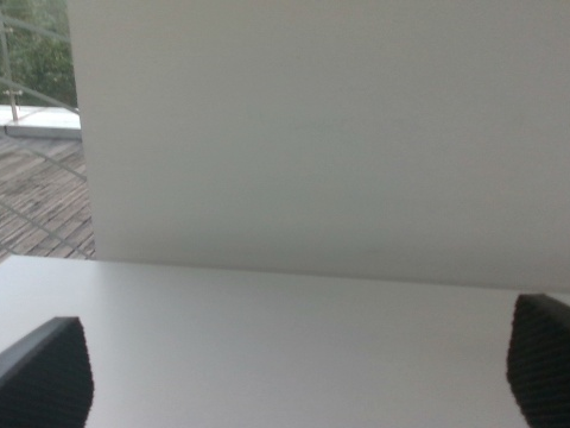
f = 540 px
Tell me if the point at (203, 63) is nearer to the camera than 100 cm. yes
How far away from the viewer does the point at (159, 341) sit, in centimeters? 47.7 cm
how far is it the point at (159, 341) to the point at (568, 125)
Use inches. 18.0 in
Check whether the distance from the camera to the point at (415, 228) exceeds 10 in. yes
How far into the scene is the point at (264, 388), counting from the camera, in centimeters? 41.9 cm
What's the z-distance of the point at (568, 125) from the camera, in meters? 0.557 m
